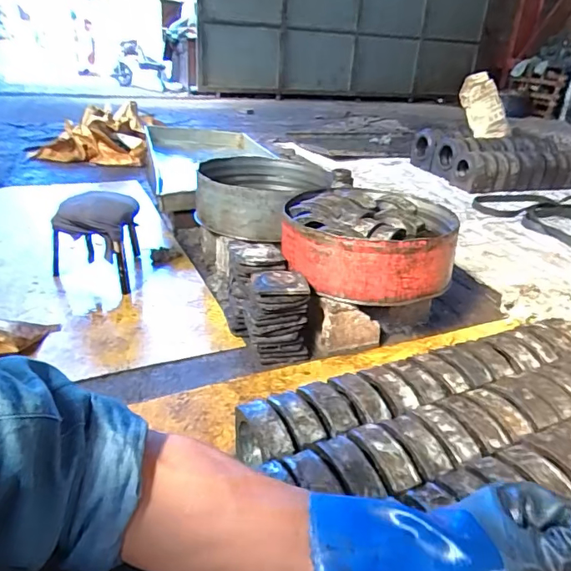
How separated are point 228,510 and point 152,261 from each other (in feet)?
5.938

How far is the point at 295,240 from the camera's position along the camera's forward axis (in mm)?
1504

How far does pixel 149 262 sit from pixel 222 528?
1.799 m

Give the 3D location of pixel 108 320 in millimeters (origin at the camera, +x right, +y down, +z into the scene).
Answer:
(-617, 124, 1701)

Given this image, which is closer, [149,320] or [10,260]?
[149,320]

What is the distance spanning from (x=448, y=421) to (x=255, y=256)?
2.547ft

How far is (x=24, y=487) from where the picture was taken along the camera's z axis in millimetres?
300

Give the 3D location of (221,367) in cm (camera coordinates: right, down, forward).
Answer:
(-19.2, 24.7, 146.4)

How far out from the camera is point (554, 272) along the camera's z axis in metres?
2.322

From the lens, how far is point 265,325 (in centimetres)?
144.0

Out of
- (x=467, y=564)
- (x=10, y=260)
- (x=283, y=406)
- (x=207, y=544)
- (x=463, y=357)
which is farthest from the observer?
(x=10, y=260)

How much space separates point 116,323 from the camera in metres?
1.671

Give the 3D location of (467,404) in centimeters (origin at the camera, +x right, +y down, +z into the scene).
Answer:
(40.9, 26.8, 109.7)

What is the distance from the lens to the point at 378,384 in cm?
114.6

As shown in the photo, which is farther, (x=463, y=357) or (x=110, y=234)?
(x=110, y=234)

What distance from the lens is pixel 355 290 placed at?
4.745 feet

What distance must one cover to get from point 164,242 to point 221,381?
1.055 meters

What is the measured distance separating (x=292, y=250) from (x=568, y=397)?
2.749 feet

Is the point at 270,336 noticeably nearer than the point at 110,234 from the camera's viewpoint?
Yes

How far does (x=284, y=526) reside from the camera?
35.0 centimetres

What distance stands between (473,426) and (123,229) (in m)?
1.343

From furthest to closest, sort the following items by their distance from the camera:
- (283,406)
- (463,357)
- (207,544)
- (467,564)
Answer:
(463,357) > (283,406) > (207,544) > (467,564)

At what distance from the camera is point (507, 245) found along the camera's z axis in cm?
251.7
